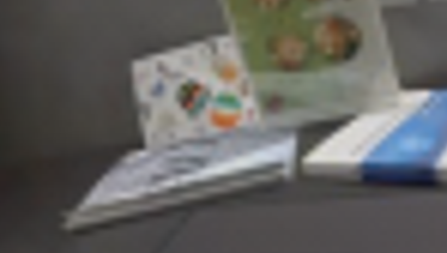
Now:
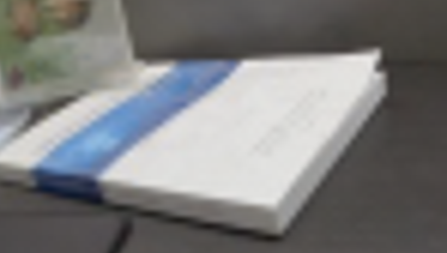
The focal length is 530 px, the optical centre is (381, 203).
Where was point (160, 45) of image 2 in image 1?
[413, 77]
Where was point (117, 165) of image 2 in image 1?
[445, 156]
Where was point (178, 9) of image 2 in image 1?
[421, 48]
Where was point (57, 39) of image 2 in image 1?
[324, 70]
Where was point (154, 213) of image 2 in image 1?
out of view
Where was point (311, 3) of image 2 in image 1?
out of view
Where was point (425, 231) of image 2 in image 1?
out of view
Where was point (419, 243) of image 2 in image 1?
out of view
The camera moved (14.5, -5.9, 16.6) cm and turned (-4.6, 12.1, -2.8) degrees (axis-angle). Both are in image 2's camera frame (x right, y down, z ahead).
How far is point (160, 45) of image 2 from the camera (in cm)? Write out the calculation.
In image 1: (413, 77)
Lens distortion: too large to triangulate
Depth by eye ~ 55.5 cm
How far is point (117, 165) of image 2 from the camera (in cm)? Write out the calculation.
In image 1: (445, 156)
Lens distortion: too large to triangulate
Depth by eye ~ 34.3 cm
